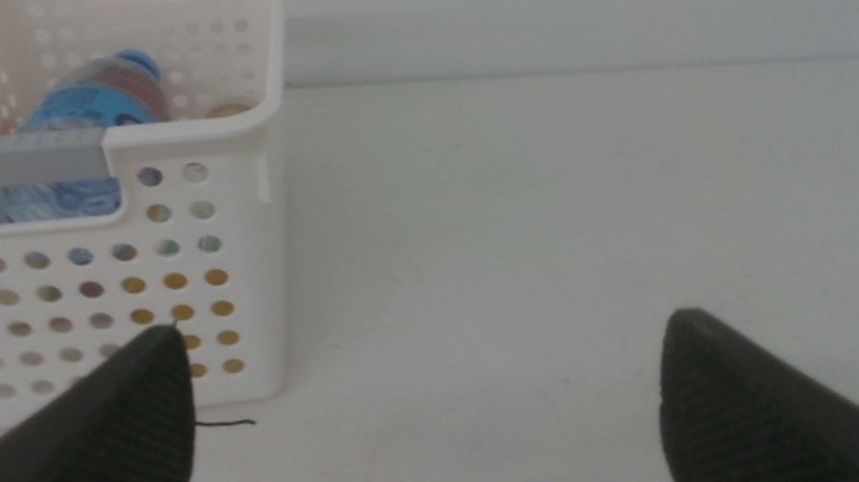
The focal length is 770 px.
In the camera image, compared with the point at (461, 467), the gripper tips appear higher.
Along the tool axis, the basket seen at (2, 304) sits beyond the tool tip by 15.1 centimeters.
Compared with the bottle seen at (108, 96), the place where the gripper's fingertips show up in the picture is lower.
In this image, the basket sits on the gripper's left.
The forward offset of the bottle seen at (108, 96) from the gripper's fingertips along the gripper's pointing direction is 27.9 centimeters.
